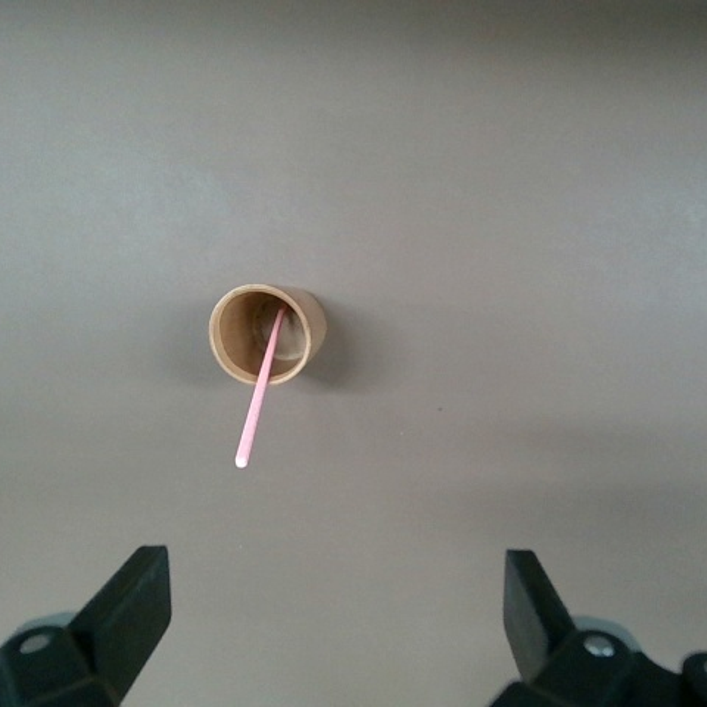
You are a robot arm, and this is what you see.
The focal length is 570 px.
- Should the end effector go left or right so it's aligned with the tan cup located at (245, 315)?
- Left
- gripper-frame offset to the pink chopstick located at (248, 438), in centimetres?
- Left 8.0 centimetres; down 2.5 centimetres; forward 23.6 centimetres
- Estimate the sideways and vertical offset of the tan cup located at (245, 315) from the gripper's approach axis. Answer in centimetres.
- Left 11.1 centimetres; up 5.4 centimetres
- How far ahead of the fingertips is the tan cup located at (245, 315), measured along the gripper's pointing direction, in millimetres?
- About 373 millimetres
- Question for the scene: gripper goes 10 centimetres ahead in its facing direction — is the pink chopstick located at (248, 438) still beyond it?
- Yep
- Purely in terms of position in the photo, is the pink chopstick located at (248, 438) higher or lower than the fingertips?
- Higher
